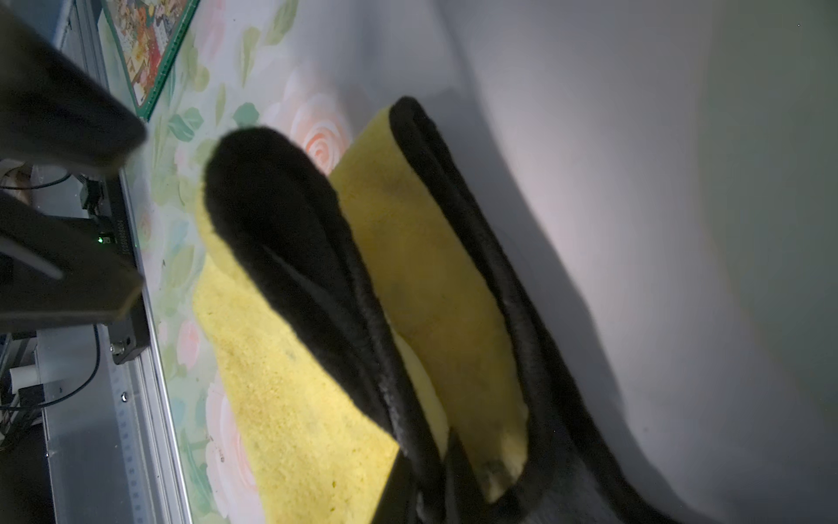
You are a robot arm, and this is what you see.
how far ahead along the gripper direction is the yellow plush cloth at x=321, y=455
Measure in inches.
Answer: 0.9 inches
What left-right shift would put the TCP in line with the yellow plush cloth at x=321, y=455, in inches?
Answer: Left 1.9 inches
